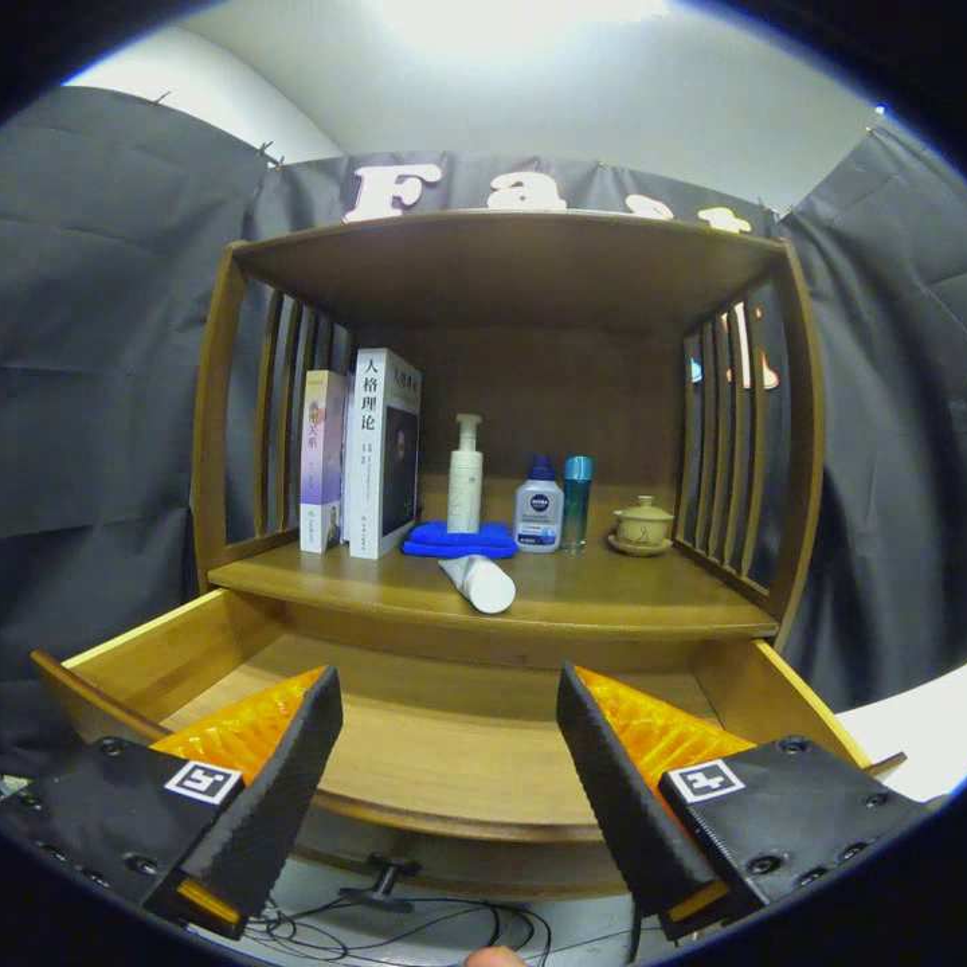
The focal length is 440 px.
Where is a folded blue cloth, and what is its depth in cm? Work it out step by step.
Location: (461, 540)
Endpoints: (404, 539), (512, 539)
Apparent size = 512 - 404 = 108 px
Real size ≈ 12.8 cm
Distance from the camera = focal length × real size / apparent size = 440 × 12.8 / 108 = 52.1 cm
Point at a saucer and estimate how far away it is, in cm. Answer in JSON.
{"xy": [641, 551], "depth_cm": 52.8}
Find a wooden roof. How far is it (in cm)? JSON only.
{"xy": [516, 262], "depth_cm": 40.6}
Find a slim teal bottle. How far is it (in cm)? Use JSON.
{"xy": [576, 500], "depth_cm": 55.4}
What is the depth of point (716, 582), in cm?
41.2
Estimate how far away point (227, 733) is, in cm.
9.0
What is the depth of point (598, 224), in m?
0.305
